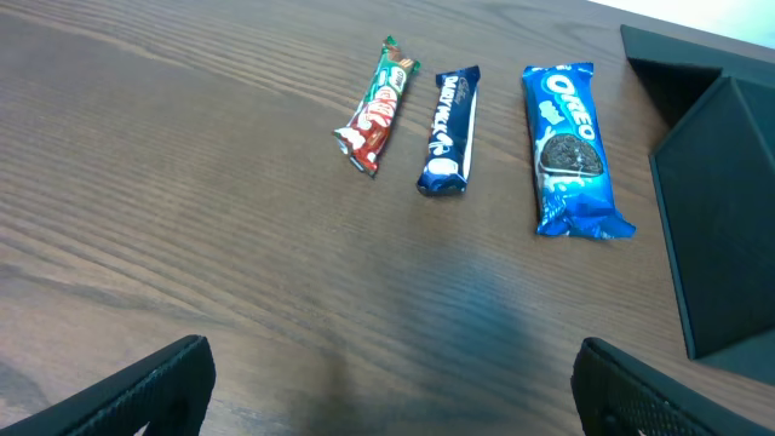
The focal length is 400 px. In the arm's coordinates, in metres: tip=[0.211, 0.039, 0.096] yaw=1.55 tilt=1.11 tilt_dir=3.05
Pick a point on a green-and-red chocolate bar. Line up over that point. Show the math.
Green-and-red chocolate bar: pixel (361, 138)
Spot straight below the gripper: (355, 433)
Gap right in the image ≈ -0.008 m
Gap up in the image ≈ 0.173 m
Image right, in the arm's axes = (cos(yaw), sin(yaw)) = (cos(1.55), sin(1.55)) = (0.021, 1.000)
Image up, in the arm's axes = (-sin(yaw), cos(yaw)) = (-1.000, 0.021)
Move = gap right × image right + gap up × image up = -0.008 × (0.021, 1.000) + 0.173 × (-1.000, 0.021) = (-0.173, -0.004) m
Goal = tip + move = (0.211, 0.039) + (-0.173, -0.004) = (0.038, 0.035) m
Distance to move = √((-0.173)² + (-0.004)²) = 0.173 m
Lined up before the move (within 0.02 m)? 0.173 ≥ 0.02, so no
